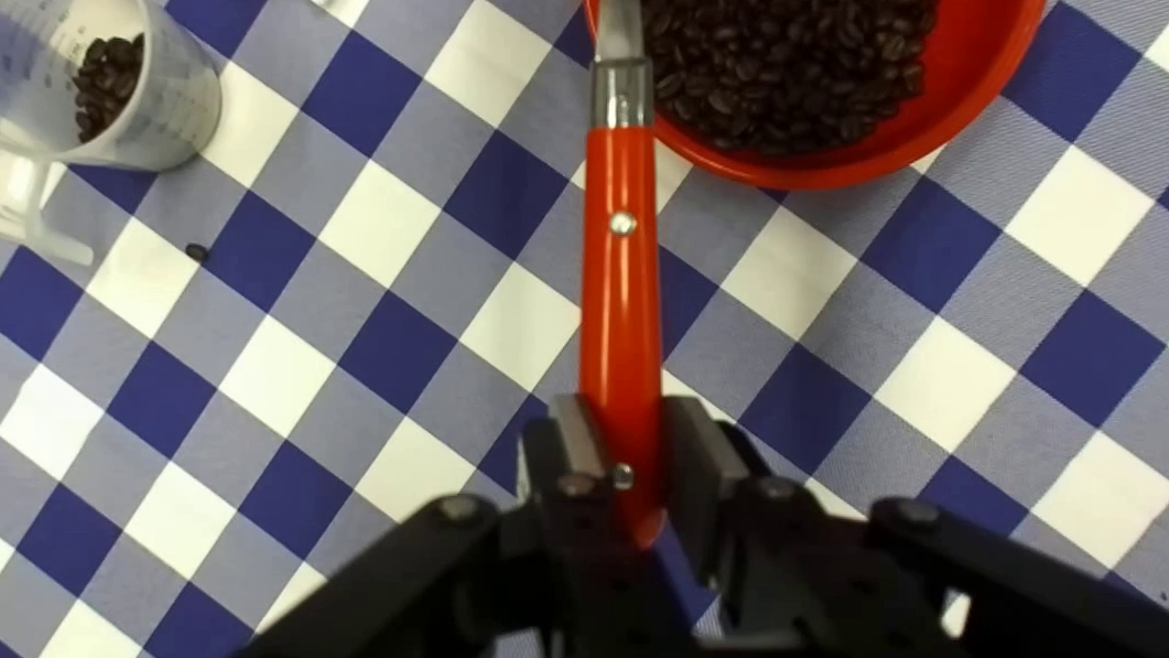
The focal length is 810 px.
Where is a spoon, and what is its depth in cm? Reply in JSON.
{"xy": [621, 306], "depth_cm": 16.6}
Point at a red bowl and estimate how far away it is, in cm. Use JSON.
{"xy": [987, 46], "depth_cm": 29.8}
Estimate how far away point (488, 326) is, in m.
0.369
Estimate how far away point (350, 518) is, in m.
0.382
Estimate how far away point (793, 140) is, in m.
0.326
